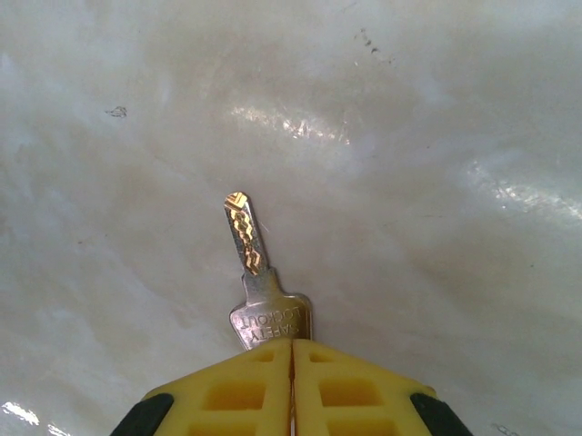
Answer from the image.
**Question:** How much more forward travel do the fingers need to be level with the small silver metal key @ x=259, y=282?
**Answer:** 0.015 meters.

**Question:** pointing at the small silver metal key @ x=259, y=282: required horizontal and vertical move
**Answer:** Left 0.009 meters / up 0.013 meters.

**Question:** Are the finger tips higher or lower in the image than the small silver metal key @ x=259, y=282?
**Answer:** Lower.

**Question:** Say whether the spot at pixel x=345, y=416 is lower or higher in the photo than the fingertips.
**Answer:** Lower.

